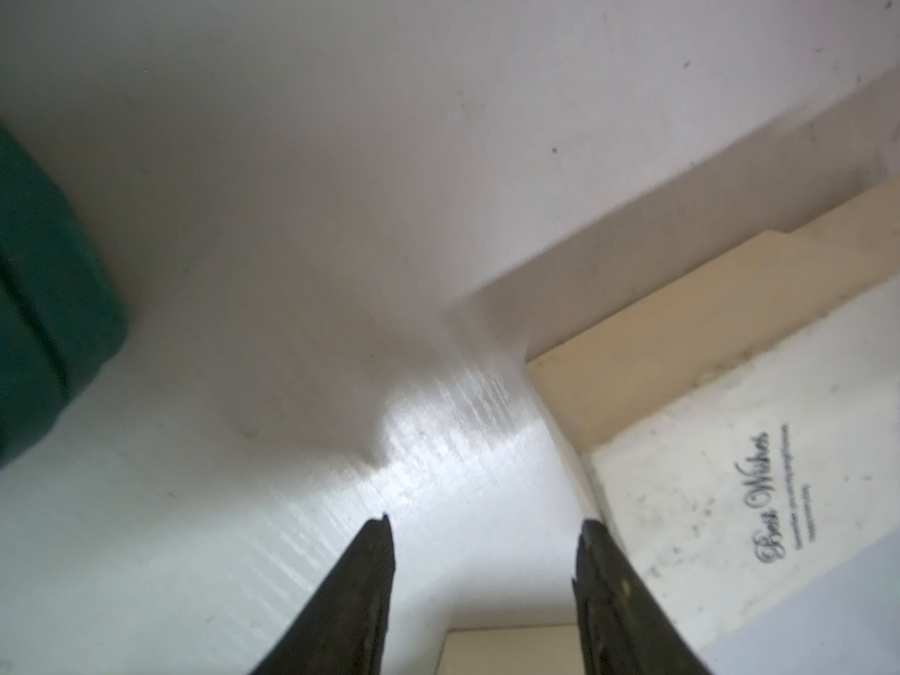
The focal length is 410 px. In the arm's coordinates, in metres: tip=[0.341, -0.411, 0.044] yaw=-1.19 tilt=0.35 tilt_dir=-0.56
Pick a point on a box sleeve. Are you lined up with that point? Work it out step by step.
Box sleeve: pixel (749, 484)
Spot straight below the gripper: (463, 480)
Error right in the picture ≈ 0.061 m
Error up in the picture ≈ 0.011 m
Picture right, in the arm's axes = (cos(yaw), sin(yaw)) = (cos(-1.19), sin(-1.19)) = (0.372, -0.928)
Picture up, in the arm's axes = (-sin(yaw), cos(yaw)) = (0.928, 0.372)
Move = error right · picture right + error up · picture up = 0.061 · (0.372, -0.928) + 0.011 · (0.928, 0.372) = (0.033, -0.053) m
New position = tip + move = (0.341, -0.411) + (0.033, -0.053) = (0.374, -0.464) m
Distance to move = √(0.033² + (-0.053)²) = 0.062 m
Lined up (within 0.02 m)? 0.062 ≥ 0.02, so no
